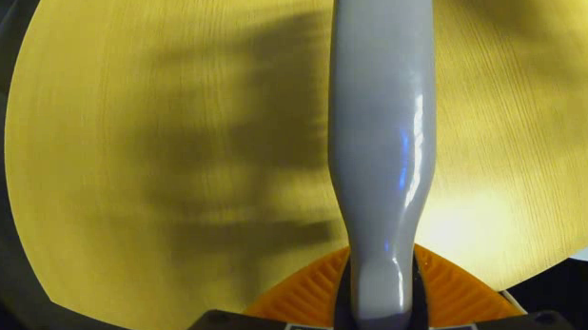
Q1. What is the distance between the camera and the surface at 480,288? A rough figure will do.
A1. I'd say 9 cm.

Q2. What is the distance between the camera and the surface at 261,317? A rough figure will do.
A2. I'd say 9 cm.

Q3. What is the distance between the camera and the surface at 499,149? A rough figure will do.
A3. I'd say 19 cm.

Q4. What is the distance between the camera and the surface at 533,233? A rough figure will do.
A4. I'd say 18 cm.

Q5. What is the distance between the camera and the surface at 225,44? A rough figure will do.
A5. I'd say 22 cm.

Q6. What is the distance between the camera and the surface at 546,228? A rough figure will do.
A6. I'd say 18 cm.

